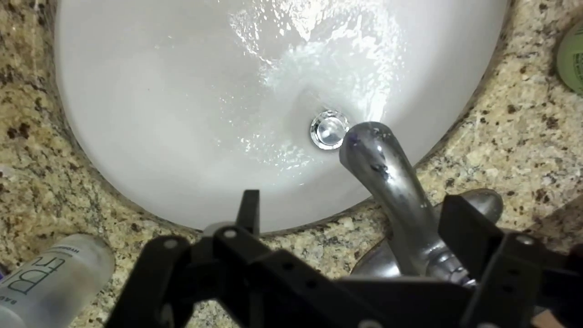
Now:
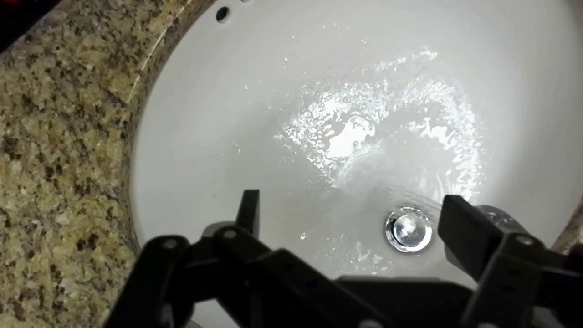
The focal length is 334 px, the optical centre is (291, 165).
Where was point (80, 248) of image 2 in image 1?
[12, 137]
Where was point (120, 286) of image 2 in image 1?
[60, 174]
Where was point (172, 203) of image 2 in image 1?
[105, 96]
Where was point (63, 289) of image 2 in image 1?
[1, 173]
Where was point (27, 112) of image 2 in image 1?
out of view
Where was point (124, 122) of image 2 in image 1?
[39, 5]
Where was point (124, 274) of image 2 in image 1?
[62, 161]
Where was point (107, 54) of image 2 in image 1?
out of view
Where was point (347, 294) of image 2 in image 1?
on the gripper
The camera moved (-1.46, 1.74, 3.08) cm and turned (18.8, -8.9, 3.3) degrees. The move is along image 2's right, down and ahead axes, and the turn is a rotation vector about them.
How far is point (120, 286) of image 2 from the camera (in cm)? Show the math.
Same point in image 1: (60, 174)
Lens distortion: small
Without the rotation = (60, 174) rotated by (-18.8, 8.9, -3.3) degrees = (121, 295)
Disparity in y = 295 - 286 = 9 px, too small to triangulate
Depth ≈ 27.2 cm
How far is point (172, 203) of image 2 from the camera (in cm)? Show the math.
Same point in image 1: (105, 96)
Lens distortion: small
Without the rotation = (105, 96) rotated by (-18.8, 8.9, -3.3) degrees = (169, 216)
Disparity in y = 216 - 203 = 13 px
Pixels from centre = 216 - 165 = 51 px
Depth = (focal length · move down - pixels from centre · move ahead) / disparity = (334 · 1.74 - 51 · 3.08) / 13 = (581.16 - 157.08) / 13 = 424.08 / 13 = 32.6 cm
